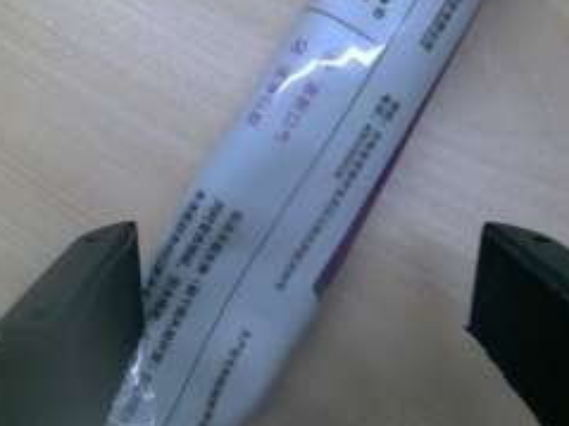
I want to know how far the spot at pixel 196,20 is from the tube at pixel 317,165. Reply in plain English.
A string stretched from the spot at pixel 196,20 to the tube at pixel 317,165 would measure 0.066 m.

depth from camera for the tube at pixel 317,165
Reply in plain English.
The tube at pixel 317,165 sits 0.089 m from the camera.

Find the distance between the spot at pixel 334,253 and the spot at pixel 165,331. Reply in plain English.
The segment joining the spot at pixel 334,253 and the spot at pixel 165,331 has a length of 0.035 m.

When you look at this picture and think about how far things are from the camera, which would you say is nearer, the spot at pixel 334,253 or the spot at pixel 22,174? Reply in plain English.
In this photo, of the spot at pixel 334,253 and the spot at pixel 22,174, the one closer to the camera is the spot at pixel 334,253.

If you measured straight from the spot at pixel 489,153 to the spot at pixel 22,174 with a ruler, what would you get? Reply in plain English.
From the spot at pixel 489,153 to the spot at pixel 22,174 it is 0.118 m.

